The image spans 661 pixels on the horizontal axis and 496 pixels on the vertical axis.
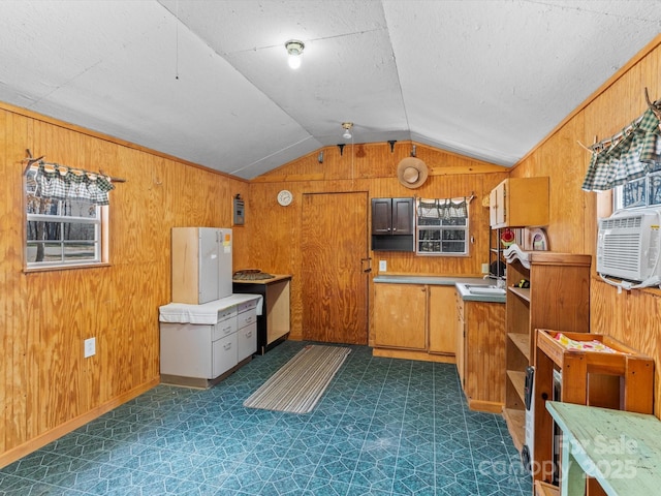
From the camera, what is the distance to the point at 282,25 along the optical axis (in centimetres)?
203

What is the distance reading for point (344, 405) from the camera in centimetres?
304

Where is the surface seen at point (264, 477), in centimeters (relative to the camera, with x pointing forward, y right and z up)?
(211, -40, -140)

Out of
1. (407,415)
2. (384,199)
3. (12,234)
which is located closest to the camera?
(12,234)

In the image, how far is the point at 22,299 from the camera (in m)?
2.32

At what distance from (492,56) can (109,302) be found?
3.36m

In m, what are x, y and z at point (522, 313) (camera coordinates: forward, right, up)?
(2.79, 1.54, -0.53)

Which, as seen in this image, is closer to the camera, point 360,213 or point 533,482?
point 533,482

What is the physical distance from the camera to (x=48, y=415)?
2.49 meters

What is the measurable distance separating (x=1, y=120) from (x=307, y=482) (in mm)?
2959

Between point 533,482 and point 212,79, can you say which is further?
point 212,79

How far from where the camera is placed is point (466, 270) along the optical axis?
4480mm

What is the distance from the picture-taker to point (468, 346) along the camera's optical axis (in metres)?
3.02

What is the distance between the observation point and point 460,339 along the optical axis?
11.2 ft

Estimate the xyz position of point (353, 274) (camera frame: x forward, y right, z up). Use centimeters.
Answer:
(486, 33, -37)

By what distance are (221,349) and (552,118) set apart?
3.48 metres

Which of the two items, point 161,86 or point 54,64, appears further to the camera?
point 161,86

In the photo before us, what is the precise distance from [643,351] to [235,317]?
3332 mm

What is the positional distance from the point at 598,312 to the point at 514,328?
893 millimetres

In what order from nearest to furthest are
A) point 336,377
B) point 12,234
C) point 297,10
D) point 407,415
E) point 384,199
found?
point 297,10 < point 12,234 < point 407,415 < point 336,377 < point 384,199

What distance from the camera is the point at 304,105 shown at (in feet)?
10.8

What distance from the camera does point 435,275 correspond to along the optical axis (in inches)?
179

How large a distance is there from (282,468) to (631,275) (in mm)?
2173
